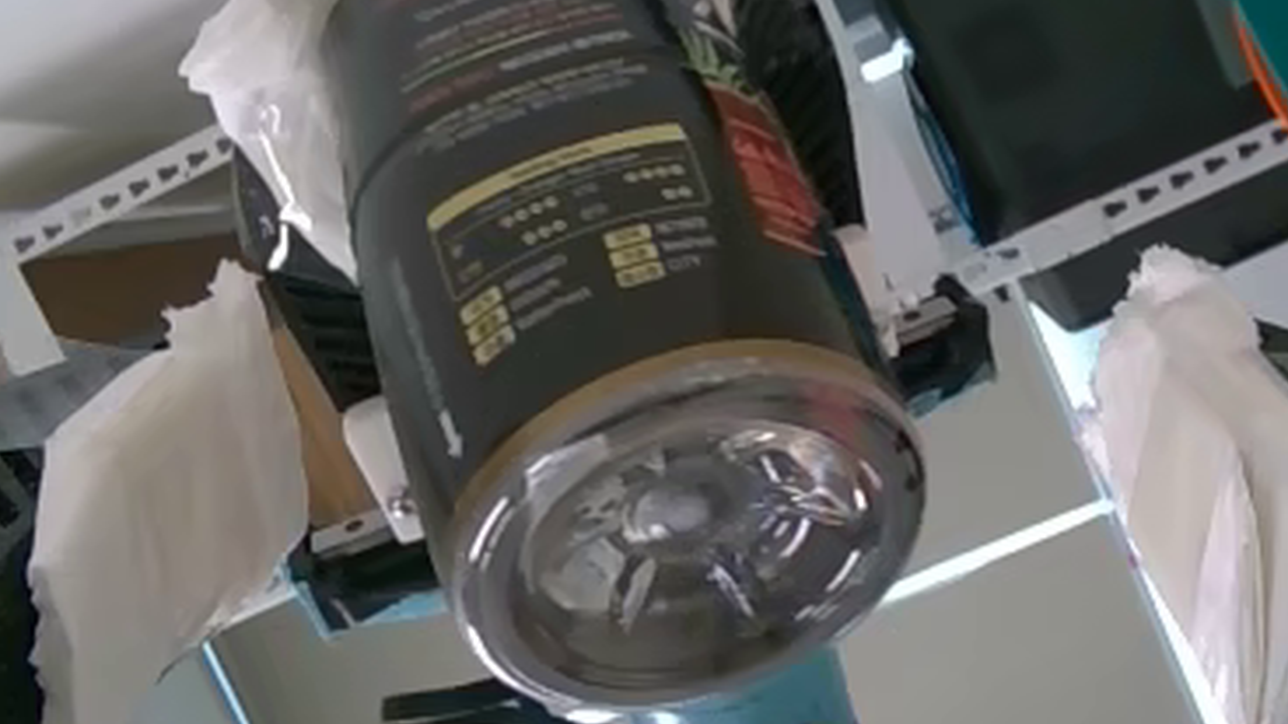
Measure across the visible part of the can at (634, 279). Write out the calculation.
Real span ≈ 6.1 cm
Endpoints: (382, 369), (821, 213)
Apparent span = sqrt((821 - 382)^2 + (369 - 213)^2) = 466 px
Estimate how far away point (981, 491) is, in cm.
247.5
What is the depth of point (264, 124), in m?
0.24
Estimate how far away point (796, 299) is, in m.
0.17
